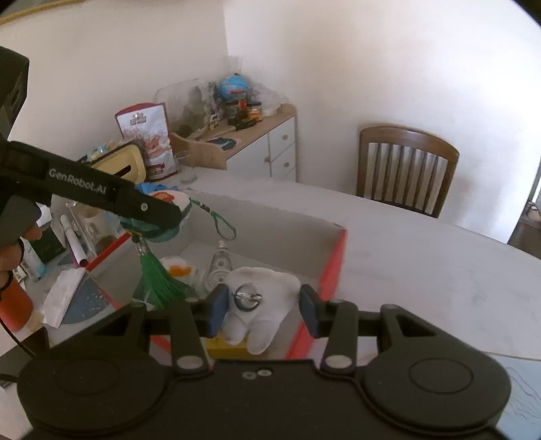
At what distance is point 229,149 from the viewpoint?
0.745 meters

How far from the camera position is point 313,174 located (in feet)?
4.164

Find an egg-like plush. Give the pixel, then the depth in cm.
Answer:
(178,269), 32.6 cm

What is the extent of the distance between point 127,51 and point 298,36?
713mm

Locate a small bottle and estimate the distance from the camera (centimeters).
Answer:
[220, 264], 34.9 centimeters

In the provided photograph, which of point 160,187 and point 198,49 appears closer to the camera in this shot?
point 160,187

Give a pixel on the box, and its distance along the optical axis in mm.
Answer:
(335,264), 273 mm

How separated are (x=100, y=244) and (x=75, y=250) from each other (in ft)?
0.411

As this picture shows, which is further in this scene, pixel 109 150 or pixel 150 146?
pixel 150 146

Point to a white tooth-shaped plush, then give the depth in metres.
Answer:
(264, 298), 0.130 metres

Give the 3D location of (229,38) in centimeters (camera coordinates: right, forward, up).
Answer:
(-18.2, 97.5, 96.2)

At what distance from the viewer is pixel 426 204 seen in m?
0.981

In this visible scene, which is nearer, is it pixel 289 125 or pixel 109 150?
pixel 109 150

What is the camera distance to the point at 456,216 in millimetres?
1003

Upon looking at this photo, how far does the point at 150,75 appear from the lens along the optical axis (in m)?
0.714

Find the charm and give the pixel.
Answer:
[172,200]

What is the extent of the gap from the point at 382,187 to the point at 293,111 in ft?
1.778

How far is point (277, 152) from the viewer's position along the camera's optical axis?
101.5 cm

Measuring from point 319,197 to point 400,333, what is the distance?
0.496 metres

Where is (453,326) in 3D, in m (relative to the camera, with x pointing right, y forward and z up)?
(0.273, 0.272, -0.139)

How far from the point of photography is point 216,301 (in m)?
0.107

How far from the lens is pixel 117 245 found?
30.7cm
